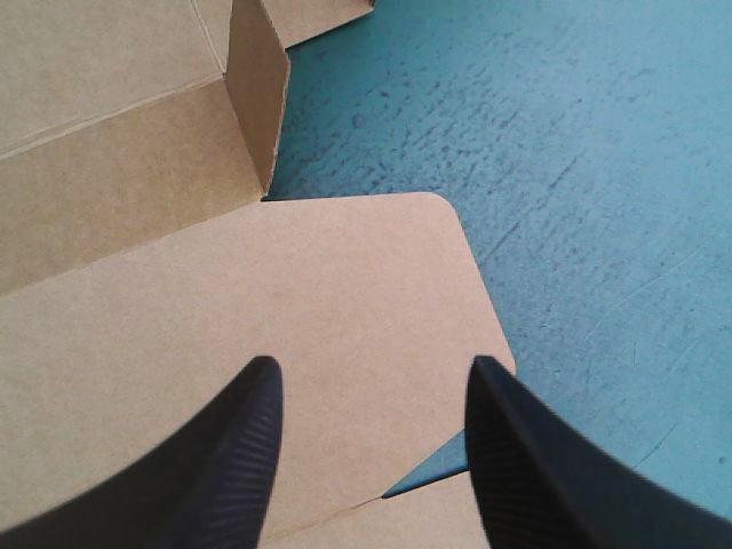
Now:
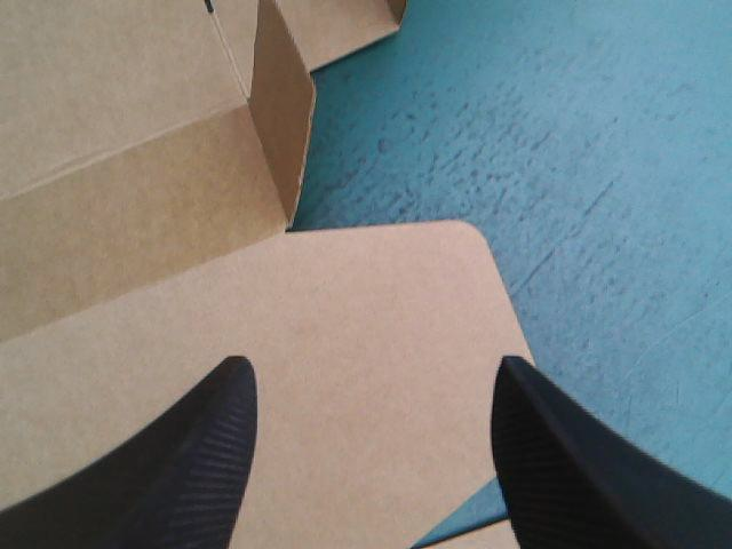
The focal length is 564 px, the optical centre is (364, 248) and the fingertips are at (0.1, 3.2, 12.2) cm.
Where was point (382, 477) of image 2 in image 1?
[355, 431]
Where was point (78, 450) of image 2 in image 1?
[57, 407]
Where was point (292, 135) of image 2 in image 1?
[267, 109]
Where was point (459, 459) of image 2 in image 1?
[428, 413]
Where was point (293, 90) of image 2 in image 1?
[268, 66]
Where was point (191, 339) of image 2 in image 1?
[168, 302]
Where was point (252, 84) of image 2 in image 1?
[227, 59]
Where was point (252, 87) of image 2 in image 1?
[227, 62]
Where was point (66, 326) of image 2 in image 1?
[43, 289]
